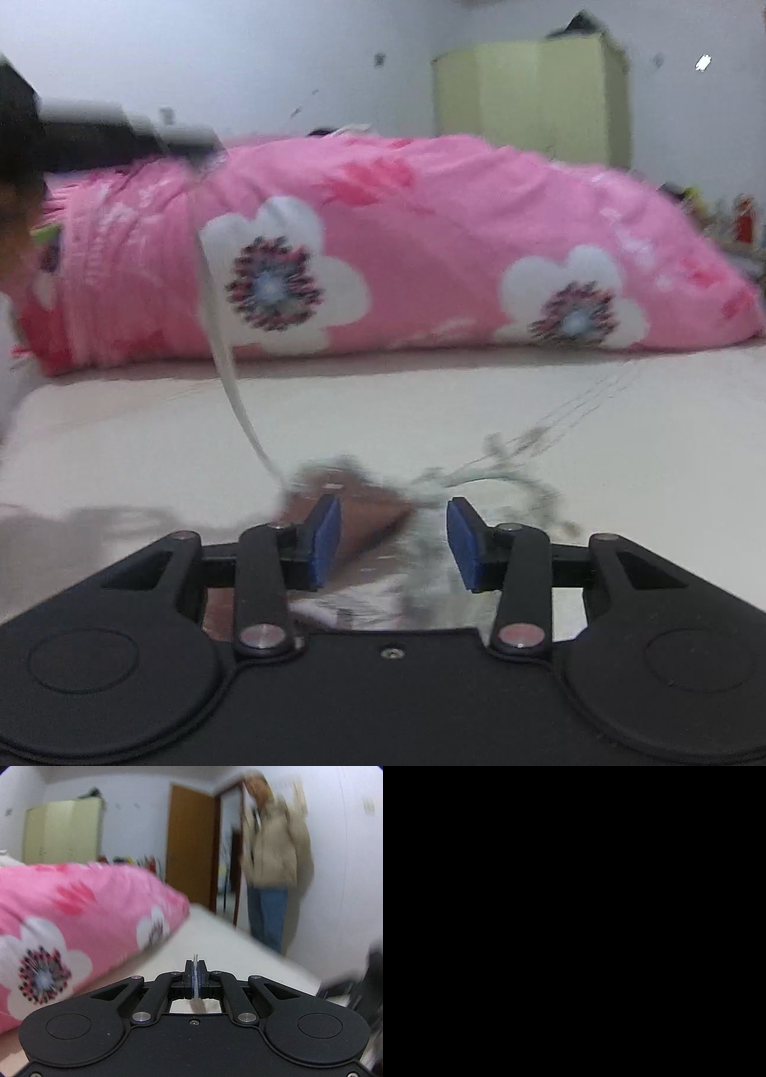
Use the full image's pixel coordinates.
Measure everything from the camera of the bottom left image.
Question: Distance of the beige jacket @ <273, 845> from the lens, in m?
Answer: 0.999 m

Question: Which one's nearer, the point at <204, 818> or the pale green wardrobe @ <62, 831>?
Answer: The pale green wardrobe @ <62, 831>

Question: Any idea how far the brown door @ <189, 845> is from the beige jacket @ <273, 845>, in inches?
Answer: 59.1 in

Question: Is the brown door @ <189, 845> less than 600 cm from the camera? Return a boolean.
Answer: True

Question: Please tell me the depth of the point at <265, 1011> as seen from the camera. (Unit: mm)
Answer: 68 mm

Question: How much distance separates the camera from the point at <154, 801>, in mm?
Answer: 1987 mm

